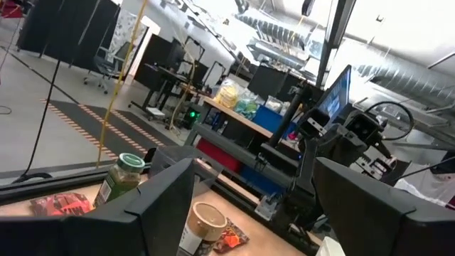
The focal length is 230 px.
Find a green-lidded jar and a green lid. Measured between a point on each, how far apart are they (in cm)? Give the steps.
Green-lidded jar: pixel (122, 180), depth ≈ 37.4 cm
Green lid: pixel (130, 162), depth ≈ 37.9 cm
Difference in the image plane ≈ 3.0 cm
Depth difference = 37.9 − 37.4 = 0.5 cm
Straight-line distance = √(difference in the image plane² + depth difference²) = √(3.0² + 0.5²) = 3.0 cm
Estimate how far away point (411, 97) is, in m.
3.563
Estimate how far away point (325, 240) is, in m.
0.582
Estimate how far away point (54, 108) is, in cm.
280.9
